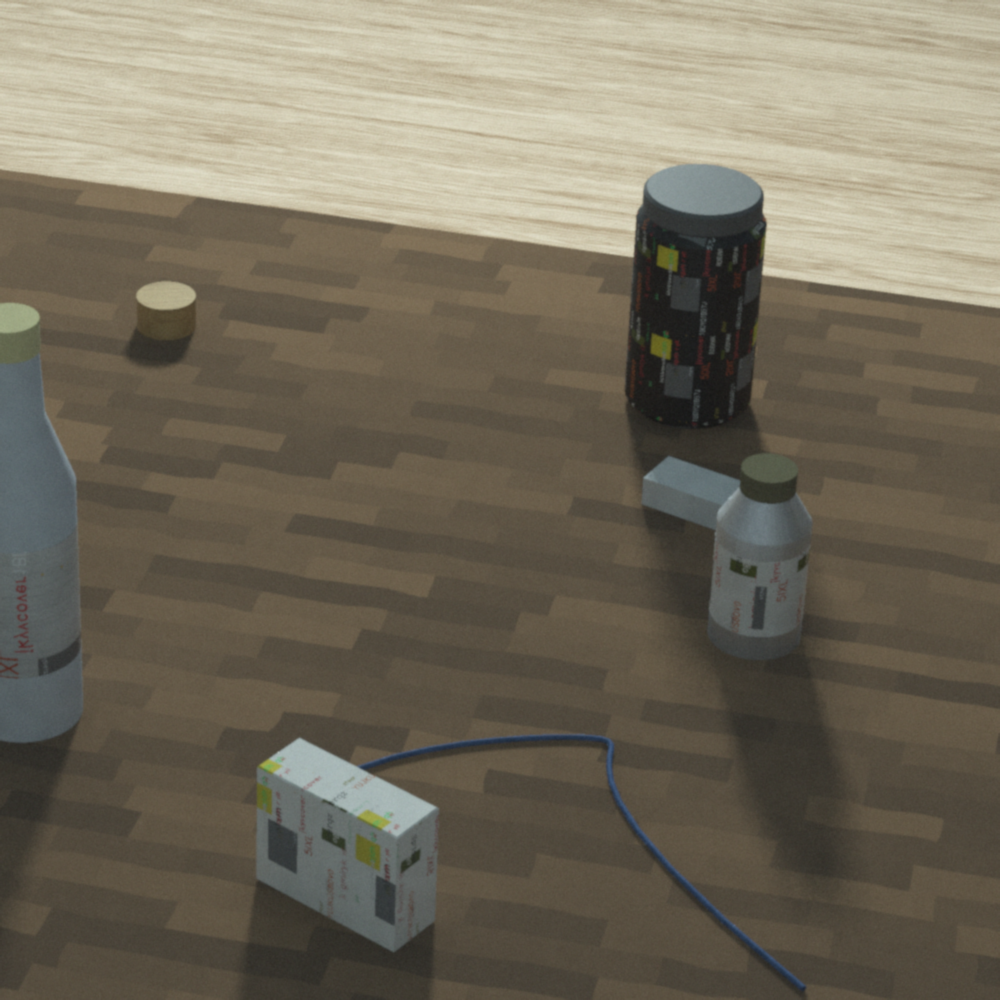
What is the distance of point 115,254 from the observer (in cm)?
216.6

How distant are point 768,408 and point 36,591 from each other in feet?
1.79

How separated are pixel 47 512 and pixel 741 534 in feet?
1.22

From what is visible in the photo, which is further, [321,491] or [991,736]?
[321,491]

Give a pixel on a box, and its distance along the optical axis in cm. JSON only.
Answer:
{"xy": [347, 844], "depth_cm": 156.6}

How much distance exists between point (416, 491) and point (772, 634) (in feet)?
0.83

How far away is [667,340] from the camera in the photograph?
1.97 metres

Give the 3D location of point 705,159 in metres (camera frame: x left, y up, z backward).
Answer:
(-0.256, 0.423, -4.153)

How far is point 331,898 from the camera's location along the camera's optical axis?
5.218 ft

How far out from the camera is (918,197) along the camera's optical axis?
4.09 metres

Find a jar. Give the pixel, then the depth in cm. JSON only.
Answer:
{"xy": [695, 296], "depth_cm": 195.0}

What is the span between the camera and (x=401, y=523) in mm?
1902

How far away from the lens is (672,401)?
1.99 metres

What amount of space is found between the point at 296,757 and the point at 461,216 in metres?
2.45

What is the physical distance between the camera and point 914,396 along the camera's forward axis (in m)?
2.05

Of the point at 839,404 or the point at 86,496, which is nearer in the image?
the point at 86,496

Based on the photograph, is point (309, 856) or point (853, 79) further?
point (853, 79)

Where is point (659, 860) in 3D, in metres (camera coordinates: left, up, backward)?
(-0.079, -0.178, -1.645)

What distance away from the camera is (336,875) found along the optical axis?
5.187 ft
